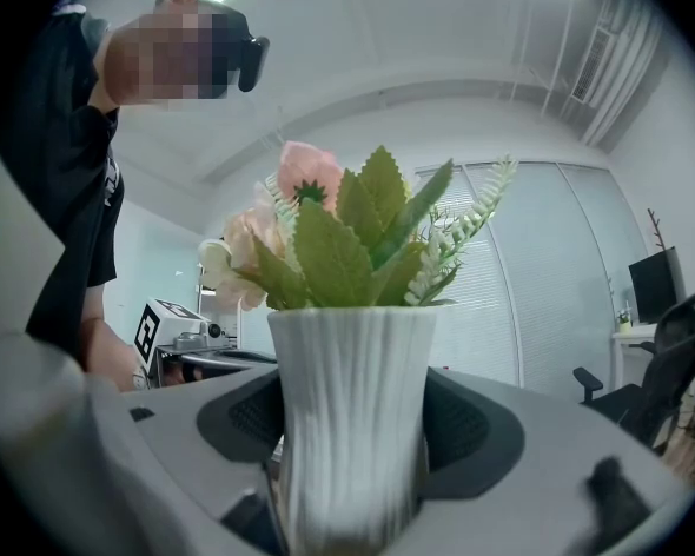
Looking at this photo, what's the depth of pixel (451,331)?
Options: 1.55 meters | 1.02 meters
Answer: 1.02 meters
Where along the depth axis is pixel (209,225), counting from the camera?
Options: 5.91 meters | 4.22 meters | 2.15 meters | 3.01 meters
Answer: 2.15 meters
What distance is pixel (236,151) from the camera at?
Options: 1.23 meters | 1.82 meters | 2.71 meters | 0.83 meters
Answer: 1.82 meters
Say whether pixel (343,119) is located less than 0.9 meters from the camera that shot this.
Options: No | Yes
Answer: No
Please determine whether pixel (459,132) is closer to the camera than pixel (442,333).
Options: No | Yes
Answer: No
what is distance of pixel (468,270) to the camera
Options: 1.06 meters | 3.47 meters | 1.92 meters
Answer: 1.06 meters
